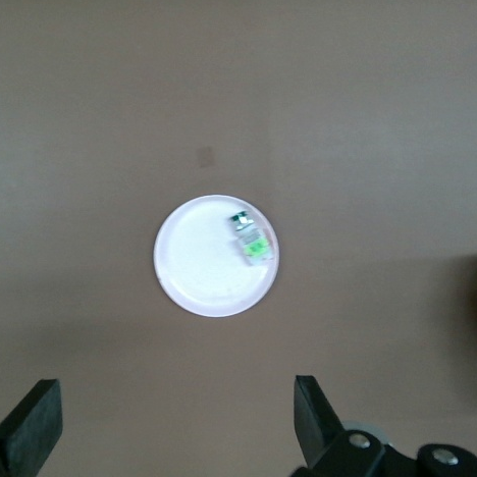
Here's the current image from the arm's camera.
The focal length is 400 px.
finger-to-plate at <203, 268> gap: 17.3 inches
